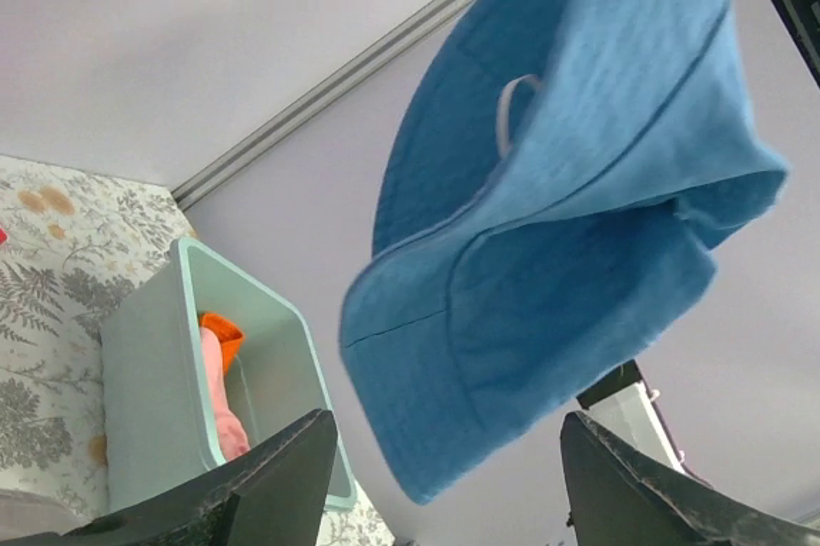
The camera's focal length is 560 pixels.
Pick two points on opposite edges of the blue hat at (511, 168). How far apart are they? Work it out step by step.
Real size ~ 15.1 cm
Edges: (435, 60), (640, 350)
Size in the image = sqrt((640 - 435)**2 + (350 - 60)**2) = 355 px
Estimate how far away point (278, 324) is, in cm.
71.8
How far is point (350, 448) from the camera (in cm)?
100.7
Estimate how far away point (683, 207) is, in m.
0.234
